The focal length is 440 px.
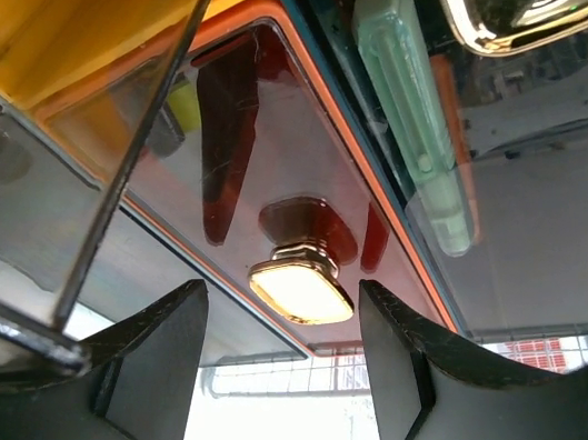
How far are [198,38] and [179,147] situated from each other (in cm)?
3.2

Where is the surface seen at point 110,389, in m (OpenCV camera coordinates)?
(-0.031, 0.029, 0.073)

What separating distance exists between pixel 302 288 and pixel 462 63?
0.258 feet

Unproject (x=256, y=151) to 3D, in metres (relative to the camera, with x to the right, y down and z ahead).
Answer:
(-0.009, -0.017, 0.110)

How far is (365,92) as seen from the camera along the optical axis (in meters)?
0.093

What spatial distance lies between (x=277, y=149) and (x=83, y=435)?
0.237ft

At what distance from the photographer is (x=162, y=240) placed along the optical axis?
14.6 centimetres

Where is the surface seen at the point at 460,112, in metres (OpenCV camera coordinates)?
(0.037, -0.024, 0.096)

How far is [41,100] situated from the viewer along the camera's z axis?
4.08 inches

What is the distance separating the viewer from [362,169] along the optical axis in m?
0.110

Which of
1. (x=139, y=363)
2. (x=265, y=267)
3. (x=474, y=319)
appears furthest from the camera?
(x=474, y=319)

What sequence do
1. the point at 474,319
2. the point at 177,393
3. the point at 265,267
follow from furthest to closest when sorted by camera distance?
the point at 474,319 → the point at 265,267 → the point at 177,393

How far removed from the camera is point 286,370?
23.6 centimetres

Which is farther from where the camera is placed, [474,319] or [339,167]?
[474,319]

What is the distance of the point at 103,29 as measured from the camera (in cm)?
10.1

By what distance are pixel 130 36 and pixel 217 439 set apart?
0.792 ft

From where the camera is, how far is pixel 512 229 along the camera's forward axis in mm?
126

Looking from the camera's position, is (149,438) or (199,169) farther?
(199,169)

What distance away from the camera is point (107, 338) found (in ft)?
0.301

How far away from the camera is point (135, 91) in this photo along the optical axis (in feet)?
0.320

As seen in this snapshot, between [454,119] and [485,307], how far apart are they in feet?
0.298

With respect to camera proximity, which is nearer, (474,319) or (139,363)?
(139,363)

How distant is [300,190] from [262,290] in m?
0.039
